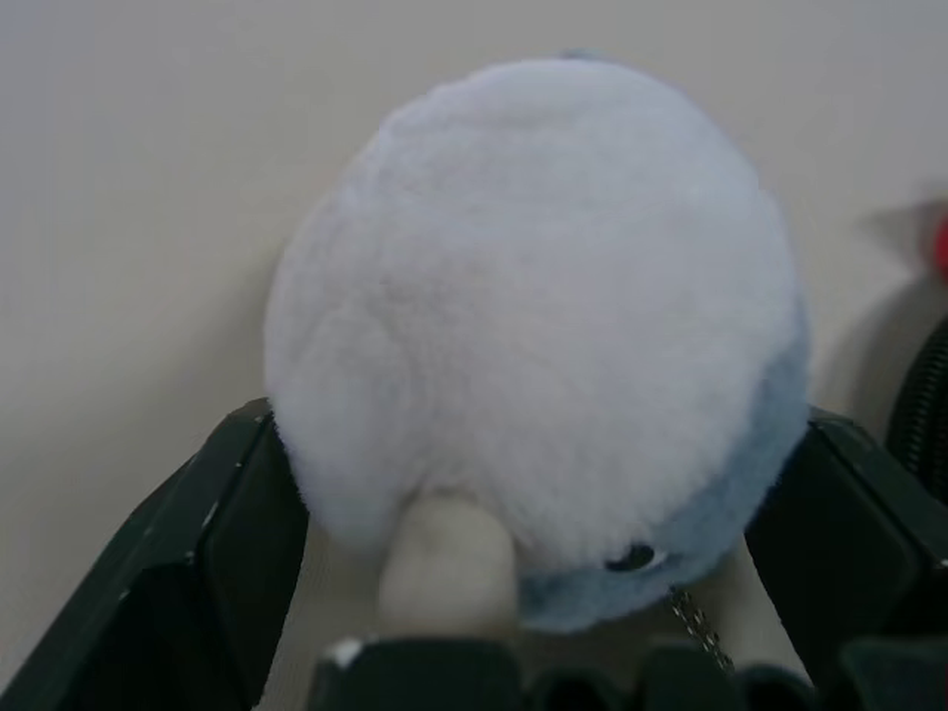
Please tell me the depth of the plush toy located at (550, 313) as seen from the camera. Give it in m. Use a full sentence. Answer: The plush toy located at (550, 313) has a depth from the camera of 0.063 m.
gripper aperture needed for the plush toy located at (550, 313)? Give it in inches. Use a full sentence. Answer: A grasp on the plush toy located at (550, 313) requires a jaw opening of about 2.7 in.
